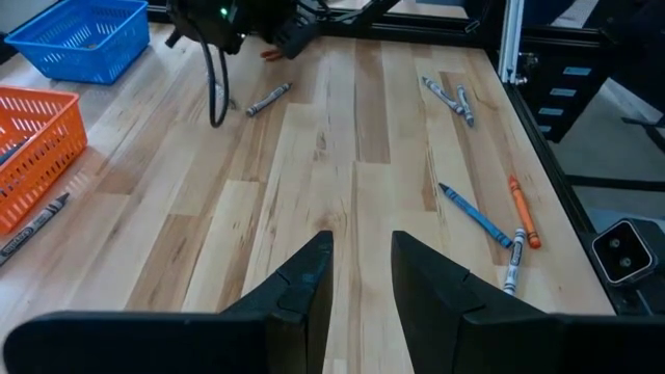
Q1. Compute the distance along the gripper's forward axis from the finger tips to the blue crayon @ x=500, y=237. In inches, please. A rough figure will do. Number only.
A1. 7

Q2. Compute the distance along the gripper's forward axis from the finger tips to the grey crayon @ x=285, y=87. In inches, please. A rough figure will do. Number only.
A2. 15

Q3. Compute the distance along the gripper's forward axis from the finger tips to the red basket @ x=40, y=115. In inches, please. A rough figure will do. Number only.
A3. 11

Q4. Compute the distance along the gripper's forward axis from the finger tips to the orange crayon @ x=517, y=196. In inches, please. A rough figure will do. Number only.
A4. 9

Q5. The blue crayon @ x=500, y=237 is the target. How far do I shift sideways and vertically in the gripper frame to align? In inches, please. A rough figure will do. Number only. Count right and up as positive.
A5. 6, -4

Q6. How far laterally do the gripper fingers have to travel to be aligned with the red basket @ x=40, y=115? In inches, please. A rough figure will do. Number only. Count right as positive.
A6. -13

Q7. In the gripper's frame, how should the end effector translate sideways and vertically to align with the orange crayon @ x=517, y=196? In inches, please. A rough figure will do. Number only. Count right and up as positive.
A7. 7, -3

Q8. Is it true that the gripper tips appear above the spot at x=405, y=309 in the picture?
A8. yes

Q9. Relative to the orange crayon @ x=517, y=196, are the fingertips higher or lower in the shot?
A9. lower

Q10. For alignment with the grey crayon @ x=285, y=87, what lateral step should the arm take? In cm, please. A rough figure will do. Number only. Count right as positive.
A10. -8

